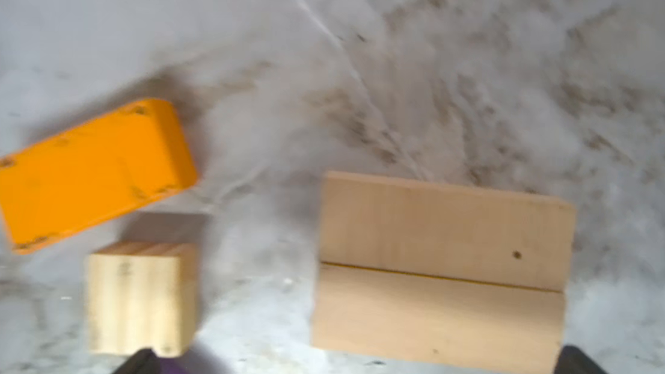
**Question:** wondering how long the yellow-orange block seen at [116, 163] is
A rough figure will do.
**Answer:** 2 inches

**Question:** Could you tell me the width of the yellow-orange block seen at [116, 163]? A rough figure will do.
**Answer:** 1 inch

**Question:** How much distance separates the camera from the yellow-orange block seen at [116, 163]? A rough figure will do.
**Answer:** 5 inches

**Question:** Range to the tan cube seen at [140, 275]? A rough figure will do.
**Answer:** 5 inches

